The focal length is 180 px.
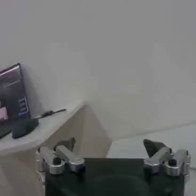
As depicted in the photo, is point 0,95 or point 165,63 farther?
point 0,95

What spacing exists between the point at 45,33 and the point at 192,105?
25.52 inches

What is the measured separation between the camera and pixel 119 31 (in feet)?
2.123

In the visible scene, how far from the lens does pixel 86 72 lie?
2.380ft

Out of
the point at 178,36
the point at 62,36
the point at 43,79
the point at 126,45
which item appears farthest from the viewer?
the point at 43,79

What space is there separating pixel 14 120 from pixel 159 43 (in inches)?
27.22

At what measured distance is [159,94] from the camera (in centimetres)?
65.7

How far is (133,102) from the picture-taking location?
0.695m

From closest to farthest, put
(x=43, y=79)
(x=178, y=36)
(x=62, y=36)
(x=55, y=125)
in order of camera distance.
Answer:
(x=55, y=125), (x=178, y=36), (x=62, y=36), (x=43, y=79)

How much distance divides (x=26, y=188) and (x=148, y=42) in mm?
991

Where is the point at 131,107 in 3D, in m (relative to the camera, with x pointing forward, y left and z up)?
(0.703, -0.134, -0.037)

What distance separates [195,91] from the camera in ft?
2.020

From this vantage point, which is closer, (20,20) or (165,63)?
(165,63)

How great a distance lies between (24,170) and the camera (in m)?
0.965

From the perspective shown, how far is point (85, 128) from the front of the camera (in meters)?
0.792

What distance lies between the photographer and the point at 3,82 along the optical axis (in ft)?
2.738

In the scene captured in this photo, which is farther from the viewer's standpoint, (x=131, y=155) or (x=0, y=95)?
(x=0, y=95)

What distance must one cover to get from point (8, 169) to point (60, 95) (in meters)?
0.579

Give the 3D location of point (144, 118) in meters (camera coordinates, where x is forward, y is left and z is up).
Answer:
(0.698, -0.184, -0.082)

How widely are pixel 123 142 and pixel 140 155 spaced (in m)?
0.135

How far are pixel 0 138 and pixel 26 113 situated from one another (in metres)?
0.193

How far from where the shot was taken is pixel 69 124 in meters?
0.810

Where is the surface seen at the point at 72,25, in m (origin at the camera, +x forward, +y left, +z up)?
(0.696, 0.100, 0.288)
